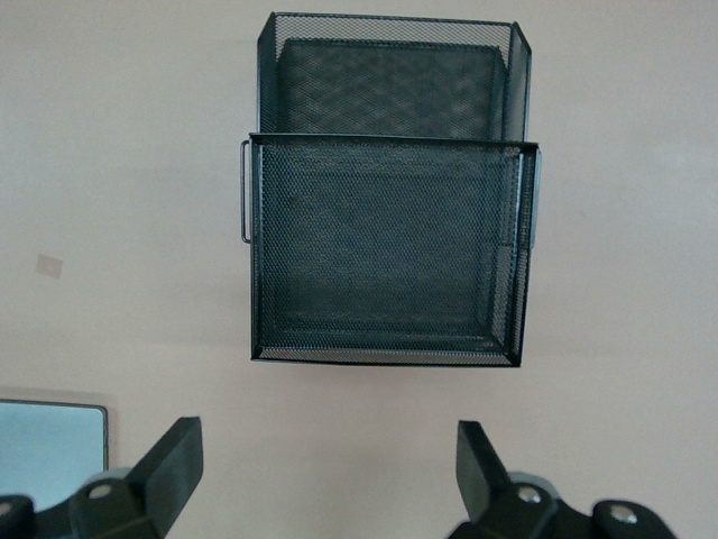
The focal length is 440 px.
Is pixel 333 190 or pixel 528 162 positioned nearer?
pixel 528 162

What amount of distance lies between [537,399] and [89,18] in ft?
2.33

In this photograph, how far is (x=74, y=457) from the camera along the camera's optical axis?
1.838 ft

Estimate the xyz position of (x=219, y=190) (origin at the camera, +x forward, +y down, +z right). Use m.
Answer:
(0.521, -0.097, -0.171)

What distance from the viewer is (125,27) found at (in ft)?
1.62

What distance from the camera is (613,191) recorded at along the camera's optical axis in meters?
0.53

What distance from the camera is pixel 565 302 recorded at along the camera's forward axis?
0.55 m

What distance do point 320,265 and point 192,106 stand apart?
0.24m

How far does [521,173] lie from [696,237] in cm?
31.1

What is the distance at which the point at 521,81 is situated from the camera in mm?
401

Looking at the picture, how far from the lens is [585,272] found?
54.1cm

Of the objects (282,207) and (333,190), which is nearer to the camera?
(282,207)

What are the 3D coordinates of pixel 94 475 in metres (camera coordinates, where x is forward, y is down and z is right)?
(0.561, 0.266, -0.349)

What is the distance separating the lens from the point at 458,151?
507mm

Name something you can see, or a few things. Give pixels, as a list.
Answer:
- black mesh basket [387,241]

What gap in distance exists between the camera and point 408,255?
529 mm

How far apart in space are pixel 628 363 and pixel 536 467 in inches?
7.17

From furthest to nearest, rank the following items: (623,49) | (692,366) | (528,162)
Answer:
(692,366) → (623,49) → (528,162)
